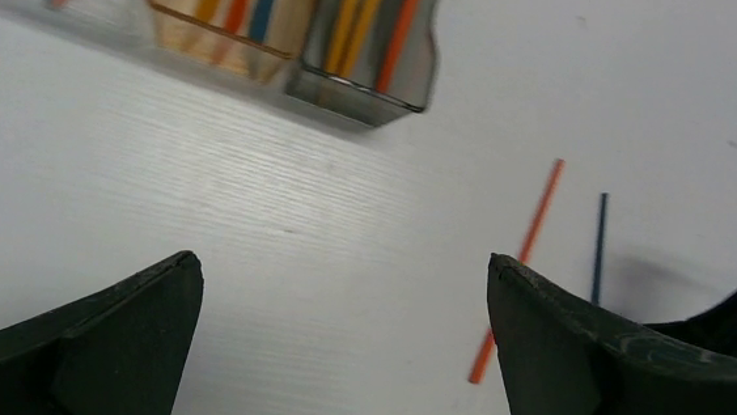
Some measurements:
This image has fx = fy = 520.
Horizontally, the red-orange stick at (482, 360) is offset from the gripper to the right.
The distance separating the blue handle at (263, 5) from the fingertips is 22.5cm.
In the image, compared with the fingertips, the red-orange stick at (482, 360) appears lower.
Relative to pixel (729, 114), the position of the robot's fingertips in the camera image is lower.
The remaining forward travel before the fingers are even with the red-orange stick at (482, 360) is 7.0cm.
